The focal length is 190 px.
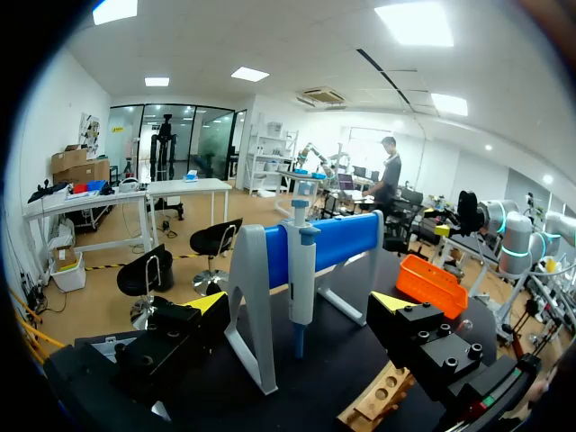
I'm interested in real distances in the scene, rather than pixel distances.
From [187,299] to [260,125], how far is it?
4.312 meters

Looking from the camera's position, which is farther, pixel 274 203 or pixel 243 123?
pixel 243 123

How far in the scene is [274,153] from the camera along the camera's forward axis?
466.2 cm

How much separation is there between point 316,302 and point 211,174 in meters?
5.806

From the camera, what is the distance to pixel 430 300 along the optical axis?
48.0 centimetres

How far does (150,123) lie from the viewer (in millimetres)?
3476

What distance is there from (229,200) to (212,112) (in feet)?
10.249

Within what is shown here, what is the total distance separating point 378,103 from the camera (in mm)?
3163

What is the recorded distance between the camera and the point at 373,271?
0.380 meters

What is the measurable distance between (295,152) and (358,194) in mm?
3304

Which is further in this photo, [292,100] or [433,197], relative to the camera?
[292,100]

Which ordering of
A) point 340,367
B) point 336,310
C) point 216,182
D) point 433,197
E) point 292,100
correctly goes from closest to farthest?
1. point 340,367
2. point 336,310
3. point 216,182
4. point 433,197
5. point 292,100

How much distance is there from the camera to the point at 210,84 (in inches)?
123.04

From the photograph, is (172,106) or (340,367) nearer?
(340,367)

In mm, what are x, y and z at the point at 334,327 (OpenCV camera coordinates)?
(87, 240, 401)

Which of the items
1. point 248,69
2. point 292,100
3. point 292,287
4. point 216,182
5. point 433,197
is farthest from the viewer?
point 292,100

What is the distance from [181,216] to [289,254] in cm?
291.3

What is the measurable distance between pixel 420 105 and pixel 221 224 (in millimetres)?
3742

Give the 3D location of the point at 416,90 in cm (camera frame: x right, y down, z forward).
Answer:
(183.5, -209.4, 196.6)

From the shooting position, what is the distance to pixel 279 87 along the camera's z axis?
338.9 centimetres

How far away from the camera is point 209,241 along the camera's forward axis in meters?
1.249

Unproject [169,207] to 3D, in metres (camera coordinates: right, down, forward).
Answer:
(-1.953, -0.278, 2.443)

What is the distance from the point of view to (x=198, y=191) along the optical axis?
1.444 meters
